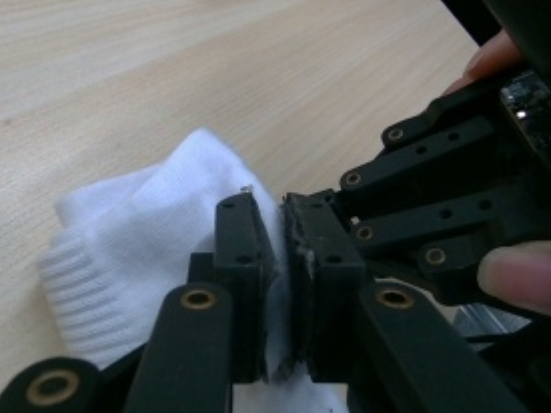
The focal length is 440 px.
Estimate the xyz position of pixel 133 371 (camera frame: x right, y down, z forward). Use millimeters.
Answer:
(-21, 24, 63)

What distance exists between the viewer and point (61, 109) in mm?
153

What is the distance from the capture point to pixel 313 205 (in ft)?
0.331

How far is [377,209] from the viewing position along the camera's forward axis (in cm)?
15.7

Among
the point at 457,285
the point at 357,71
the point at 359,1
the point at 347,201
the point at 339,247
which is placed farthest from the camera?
the point at 359,1

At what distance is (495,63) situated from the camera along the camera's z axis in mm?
142

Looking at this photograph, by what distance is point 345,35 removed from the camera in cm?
29.6

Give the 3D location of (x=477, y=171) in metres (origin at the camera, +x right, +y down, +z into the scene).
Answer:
(0.064, -0.011, 0.144)

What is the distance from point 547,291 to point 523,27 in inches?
2.32

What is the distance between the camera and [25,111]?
0.145m

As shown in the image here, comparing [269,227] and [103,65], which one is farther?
[103,65]

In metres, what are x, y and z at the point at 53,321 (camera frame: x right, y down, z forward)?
(-0.067, 0.035, 0.125)

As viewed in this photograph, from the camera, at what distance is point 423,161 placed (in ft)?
0.467

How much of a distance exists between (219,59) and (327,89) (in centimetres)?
7.2

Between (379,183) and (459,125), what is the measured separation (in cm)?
3.1

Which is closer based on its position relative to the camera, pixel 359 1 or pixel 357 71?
pixel 357 71

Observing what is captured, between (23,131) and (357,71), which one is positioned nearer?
(23,131)

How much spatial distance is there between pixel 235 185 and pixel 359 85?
198 millimetres

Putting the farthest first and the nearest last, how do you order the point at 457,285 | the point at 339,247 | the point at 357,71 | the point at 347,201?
the point at 357,71, the point at 347,201, the point at 457,285, the point at 339,247

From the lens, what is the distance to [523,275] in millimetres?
107

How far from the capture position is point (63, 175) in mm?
144

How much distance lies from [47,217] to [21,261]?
0.017m

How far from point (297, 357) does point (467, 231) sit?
0.064 metres
